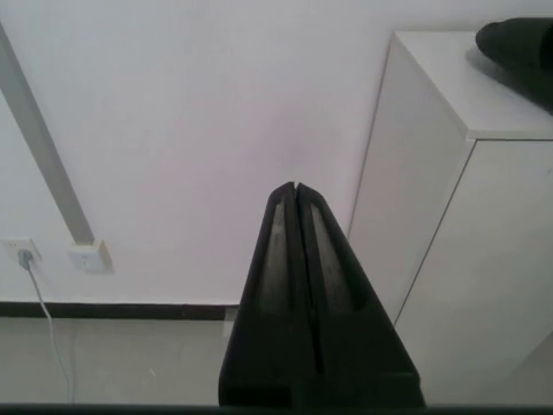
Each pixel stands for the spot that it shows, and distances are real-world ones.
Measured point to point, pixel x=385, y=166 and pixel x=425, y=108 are 14.5 centimeters apart.
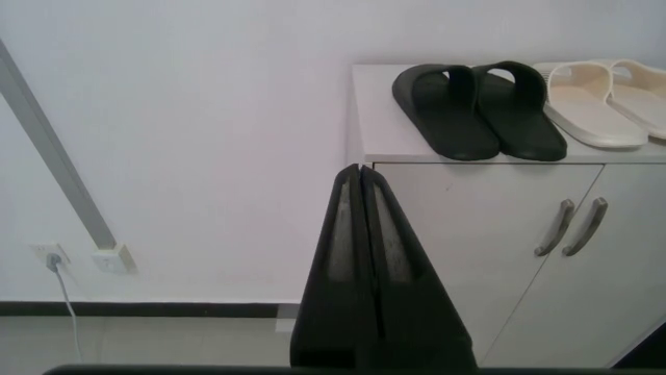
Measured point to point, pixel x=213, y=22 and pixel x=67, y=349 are 90.1 centimeters apart.
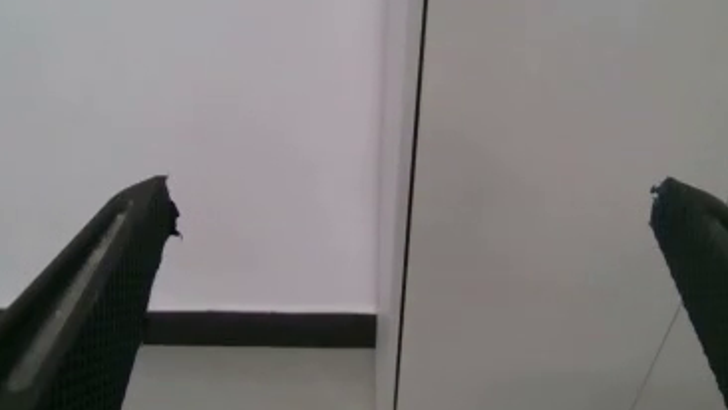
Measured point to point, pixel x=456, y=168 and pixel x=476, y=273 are 10.3 centimeters apart.
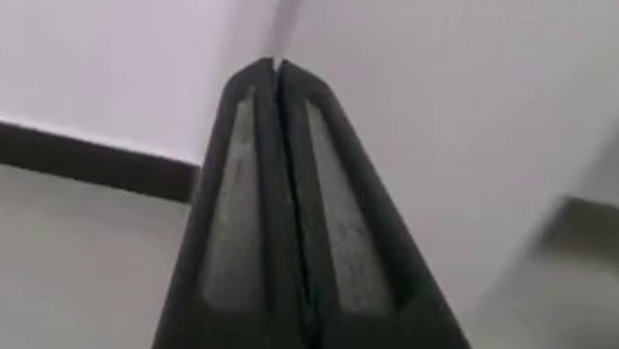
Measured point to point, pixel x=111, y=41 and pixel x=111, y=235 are 23.2 centimeters apart.
